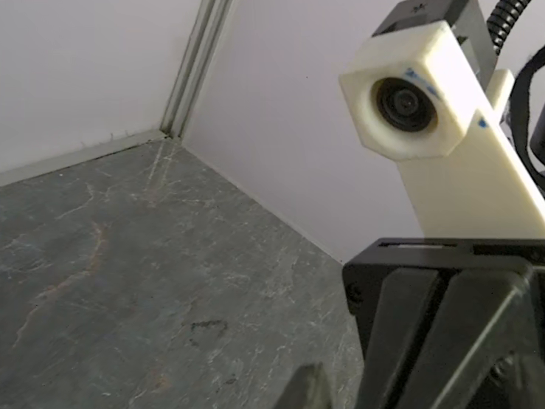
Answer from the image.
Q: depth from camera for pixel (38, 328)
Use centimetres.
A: Approximately 57.4cm.
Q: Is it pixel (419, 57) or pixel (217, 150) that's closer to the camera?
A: Pixel (419, 57) is nearer.
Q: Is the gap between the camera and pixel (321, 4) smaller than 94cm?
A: Yes.
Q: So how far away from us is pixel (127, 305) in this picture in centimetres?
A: 62.4cm, roughly.
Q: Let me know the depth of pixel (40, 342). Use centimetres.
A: Roughly 56.5cm.
